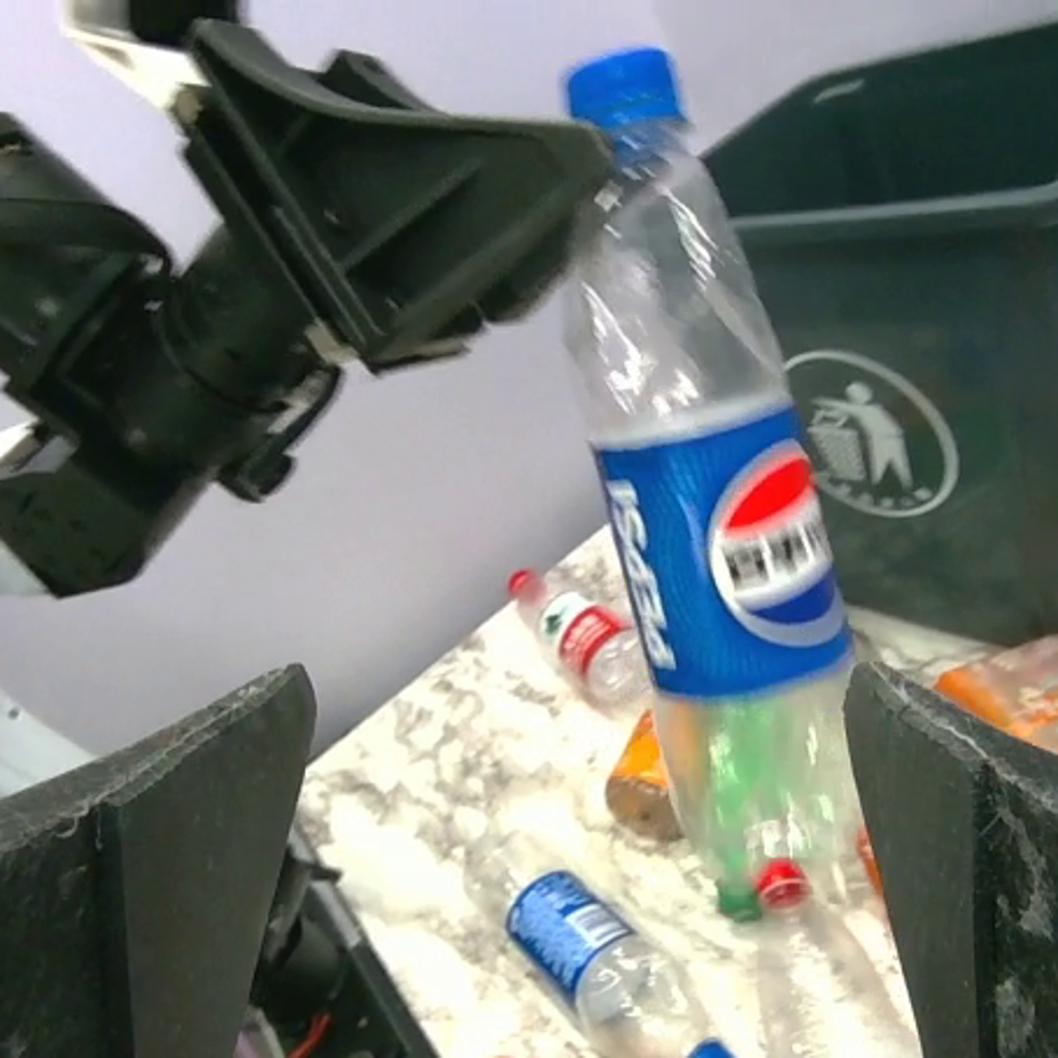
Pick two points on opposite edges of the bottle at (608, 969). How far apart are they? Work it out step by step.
Actual size ≈ 5.8 cm
Endpoints: (566, 1006), (643, 939)
Size in pixels = √((643 - 566)² + (1006 - 939)²) = 102 px
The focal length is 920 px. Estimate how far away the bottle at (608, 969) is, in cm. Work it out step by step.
Distance from the camera = focal length × actual size / size in pixels = 920 × 5.8 / 102 = 52.3 cm
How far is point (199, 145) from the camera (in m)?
0.253
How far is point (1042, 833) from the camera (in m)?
0.080
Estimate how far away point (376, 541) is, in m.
0.887
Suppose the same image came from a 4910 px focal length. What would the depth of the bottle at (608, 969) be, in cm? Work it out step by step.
Distance from the camera = focal length × actual size / size in pixels = 4910 × 5.8 / 102 = 279.2 cm
